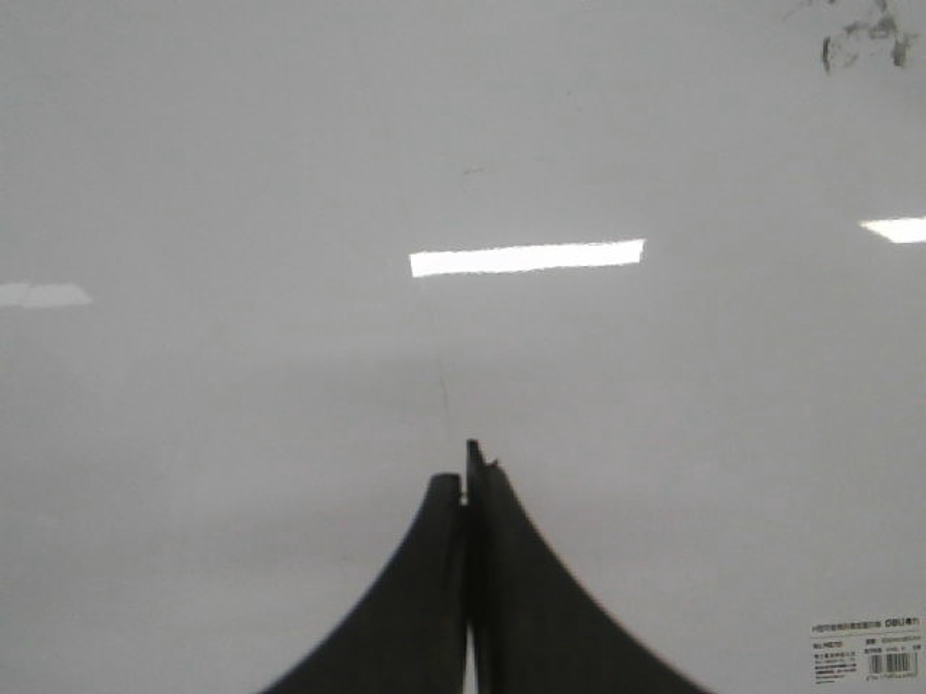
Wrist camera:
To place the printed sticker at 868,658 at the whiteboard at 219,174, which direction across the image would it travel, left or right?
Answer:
Left
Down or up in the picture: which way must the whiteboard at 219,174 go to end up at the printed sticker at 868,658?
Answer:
Down
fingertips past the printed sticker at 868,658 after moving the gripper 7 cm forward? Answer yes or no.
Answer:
No
